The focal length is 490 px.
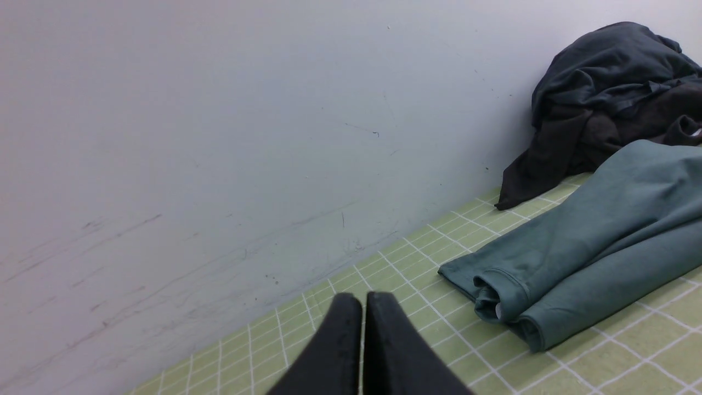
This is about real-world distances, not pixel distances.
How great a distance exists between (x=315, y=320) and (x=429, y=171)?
0.29 meters

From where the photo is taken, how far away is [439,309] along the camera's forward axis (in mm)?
579

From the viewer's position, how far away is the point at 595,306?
435 mm

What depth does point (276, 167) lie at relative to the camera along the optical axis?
2.298 ft

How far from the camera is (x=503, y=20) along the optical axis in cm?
75.1

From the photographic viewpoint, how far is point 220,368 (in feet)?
2.22

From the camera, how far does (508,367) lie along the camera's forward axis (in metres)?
0.45

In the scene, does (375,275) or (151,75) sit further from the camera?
(375,275)

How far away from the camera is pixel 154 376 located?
2.413 ft

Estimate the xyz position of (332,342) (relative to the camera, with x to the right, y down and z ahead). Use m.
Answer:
(-0.004, 0.025, 0.089)

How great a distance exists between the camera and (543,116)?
31.44 inches

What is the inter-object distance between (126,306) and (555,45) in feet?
2.48

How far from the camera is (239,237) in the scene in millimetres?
713

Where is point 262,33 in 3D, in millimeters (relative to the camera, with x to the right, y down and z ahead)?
(-116, -221, 643)

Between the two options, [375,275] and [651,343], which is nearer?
[651,343]

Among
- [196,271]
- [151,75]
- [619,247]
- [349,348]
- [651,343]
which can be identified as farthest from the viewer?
[196,271]

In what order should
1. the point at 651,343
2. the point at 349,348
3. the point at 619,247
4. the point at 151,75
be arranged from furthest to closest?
the point at 151,75 > the point at 619,247 > the point at 651,343 > the point at 349,348

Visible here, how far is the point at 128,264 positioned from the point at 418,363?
0.67 metres

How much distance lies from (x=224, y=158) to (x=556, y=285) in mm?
442

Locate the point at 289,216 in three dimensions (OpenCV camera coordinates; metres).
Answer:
(-0.093, 0.019, 0.729)

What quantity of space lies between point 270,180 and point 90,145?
8.98 inches

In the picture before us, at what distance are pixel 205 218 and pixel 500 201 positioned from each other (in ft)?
1.45
